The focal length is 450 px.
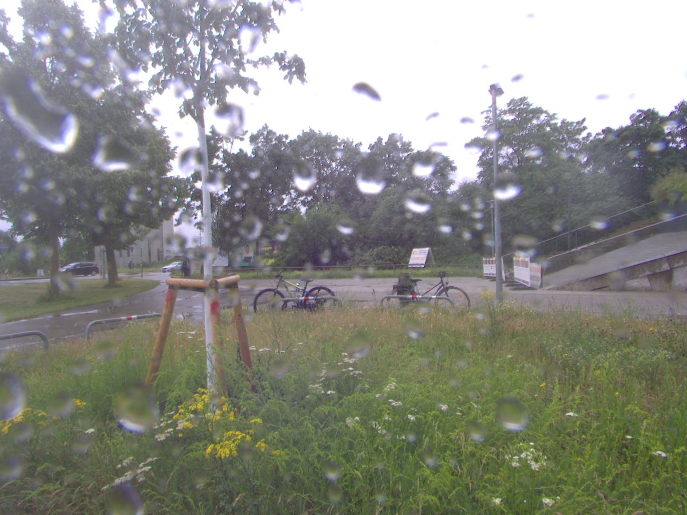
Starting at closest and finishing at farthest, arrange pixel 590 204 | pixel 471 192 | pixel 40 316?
pixel 40 316, pixel 590 204, pixel 471 192

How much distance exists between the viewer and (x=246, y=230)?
157 ft

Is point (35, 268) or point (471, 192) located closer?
point (471, 192)

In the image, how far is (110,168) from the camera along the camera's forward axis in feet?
56.2

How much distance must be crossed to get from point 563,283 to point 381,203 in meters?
32.1

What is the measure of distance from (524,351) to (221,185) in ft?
157

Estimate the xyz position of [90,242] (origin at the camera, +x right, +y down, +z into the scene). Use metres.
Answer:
(-16.26, -0.92, 28.06)

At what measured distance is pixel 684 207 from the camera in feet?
56.1

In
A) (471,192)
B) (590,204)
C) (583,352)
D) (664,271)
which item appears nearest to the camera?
(583,352)

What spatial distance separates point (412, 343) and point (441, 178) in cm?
4212

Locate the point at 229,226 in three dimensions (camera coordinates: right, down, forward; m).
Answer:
(-12.60, -3.32, 48.97)

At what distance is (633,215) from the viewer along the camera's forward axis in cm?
3522

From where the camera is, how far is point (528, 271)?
53.0ft

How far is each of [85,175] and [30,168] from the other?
1574mm

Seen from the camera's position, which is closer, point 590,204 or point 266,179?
point 590,204

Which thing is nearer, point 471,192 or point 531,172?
point 531,172

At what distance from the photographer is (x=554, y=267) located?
19.5 m

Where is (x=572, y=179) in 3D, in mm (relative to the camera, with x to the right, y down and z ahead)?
(19729, -6405, 39487)

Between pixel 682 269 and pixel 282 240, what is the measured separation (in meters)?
32.7

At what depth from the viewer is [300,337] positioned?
21.5 ft

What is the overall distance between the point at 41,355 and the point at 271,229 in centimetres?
4226

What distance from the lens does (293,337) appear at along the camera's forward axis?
6640 mm

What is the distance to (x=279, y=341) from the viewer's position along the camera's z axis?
19.7ft
